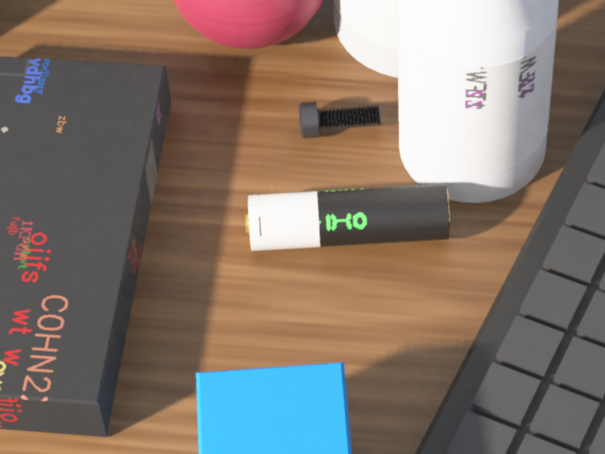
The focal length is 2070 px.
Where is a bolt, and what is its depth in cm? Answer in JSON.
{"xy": [334, 118], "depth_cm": 70.3}
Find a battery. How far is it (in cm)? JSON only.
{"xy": [348, 217], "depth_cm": 66.8}
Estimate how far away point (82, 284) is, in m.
0.651
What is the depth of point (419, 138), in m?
0.675
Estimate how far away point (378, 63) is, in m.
0.722
